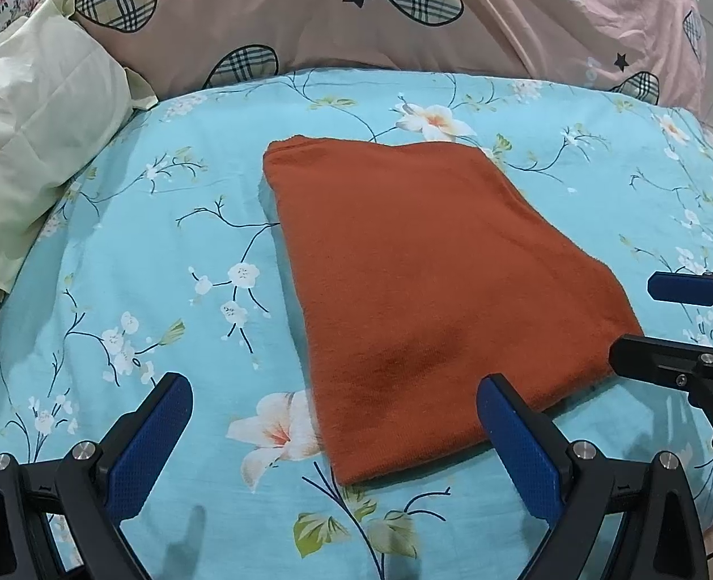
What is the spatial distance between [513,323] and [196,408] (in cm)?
21.4

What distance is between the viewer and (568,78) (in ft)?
1.616

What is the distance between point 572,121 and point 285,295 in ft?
1.680

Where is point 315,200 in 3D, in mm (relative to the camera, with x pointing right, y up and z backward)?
(-33, 73, -281)

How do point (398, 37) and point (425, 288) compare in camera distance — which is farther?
point (398, 37)

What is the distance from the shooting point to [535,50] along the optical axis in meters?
0.465

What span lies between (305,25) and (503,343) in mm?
526

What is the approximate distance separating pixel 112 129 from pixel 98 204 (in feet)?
0.610

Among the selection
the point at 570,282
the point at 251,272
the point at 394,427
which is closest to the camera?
the point at 394,427

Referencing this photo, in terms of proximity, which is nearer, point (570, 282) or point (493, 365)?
point (493, 365)

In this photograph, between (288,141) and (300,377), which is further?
(288,141)

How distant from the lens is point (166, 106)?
1.523 feet

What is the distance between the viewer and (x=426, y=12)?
1.376 ft

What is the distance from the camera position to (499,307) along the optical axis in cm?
22.1

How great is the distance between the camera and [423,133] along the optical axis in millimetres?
414

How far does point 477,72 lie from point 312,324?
0.551 metres

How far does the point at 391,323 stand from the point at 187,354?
0.482ft

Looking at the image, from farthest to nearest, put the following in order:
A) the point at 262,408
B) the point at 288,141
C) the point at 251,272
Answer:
the point at 288,141 > the point at 251,272 > the point at 262,408

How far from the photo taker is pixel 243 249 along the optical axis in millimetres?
299

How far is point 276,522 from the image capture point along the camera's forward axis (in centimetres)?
15.9

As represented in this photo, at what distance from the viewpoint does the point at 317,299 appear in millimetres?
220

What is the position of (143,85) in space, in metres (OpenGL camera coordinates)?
(-0.375, 0.363, -0.463)

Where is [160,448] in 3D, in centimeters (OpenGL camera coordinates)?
(-5.7, -4.8, -8.5)
